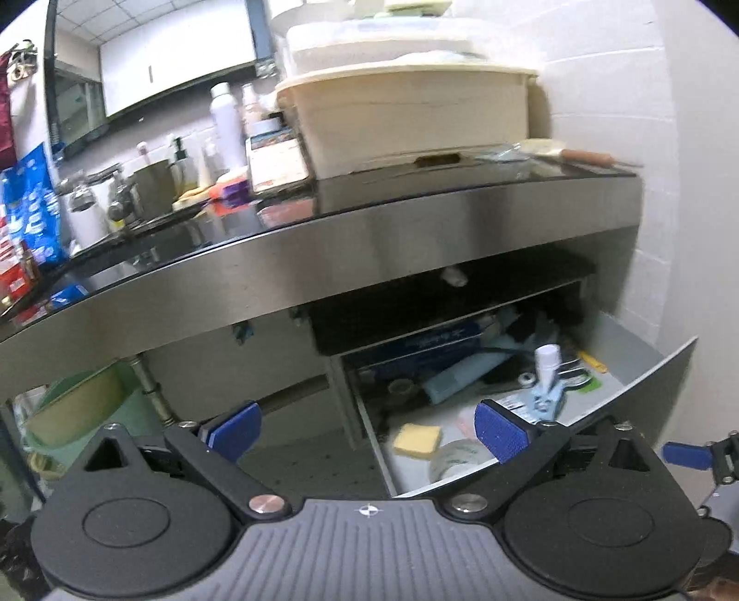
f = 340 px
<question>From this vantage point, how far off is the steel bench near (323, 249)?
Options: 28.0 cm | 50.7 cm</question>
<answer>28.0 cm</answer>
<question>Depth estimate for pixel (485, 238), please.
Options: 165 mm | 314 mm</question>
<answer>314 mm</answer>
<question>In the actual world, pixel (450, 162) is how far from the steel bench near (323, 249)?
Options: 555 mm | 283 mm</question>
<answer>283 mm</answer>
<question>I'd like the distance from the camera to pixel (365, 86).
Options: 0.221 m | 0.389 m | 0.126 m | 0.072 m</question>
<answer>0.389 m</answer>
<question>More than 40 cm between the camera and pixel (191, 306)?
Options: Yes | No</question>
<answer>No</answer>
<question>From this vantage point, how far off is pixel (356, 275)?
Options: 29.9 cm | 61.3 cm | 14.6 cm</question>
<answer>29.9 cm</answer>
